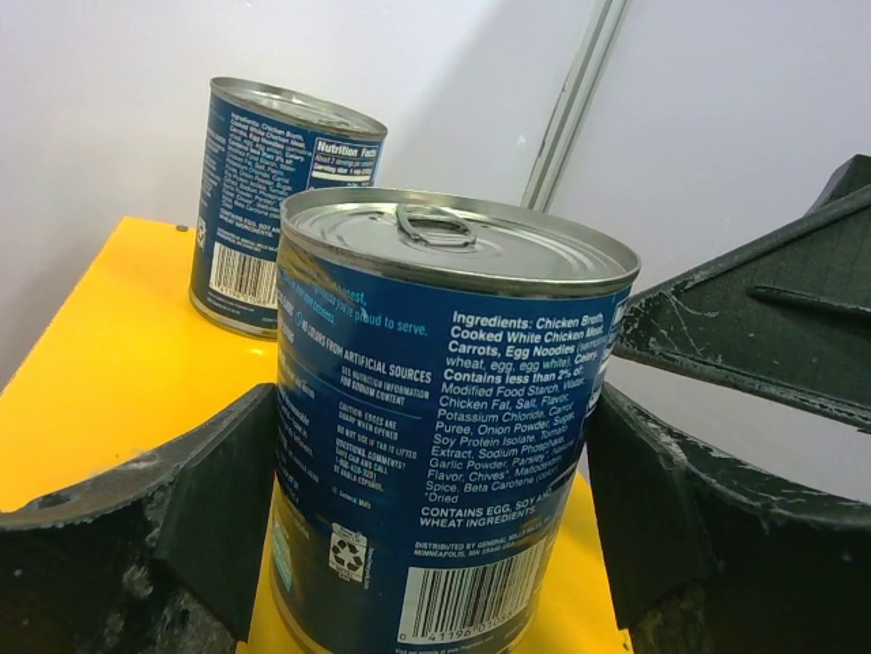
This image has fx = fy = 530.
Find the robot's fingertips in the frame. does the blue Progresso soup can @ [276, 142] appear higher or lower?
higher
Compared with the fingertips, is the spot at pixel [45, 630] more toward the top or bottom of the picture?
bottom
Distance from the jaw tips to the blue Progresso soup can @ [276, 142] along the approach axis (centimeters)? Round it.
~13 cm
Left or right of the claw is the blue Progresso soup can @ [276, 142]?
left
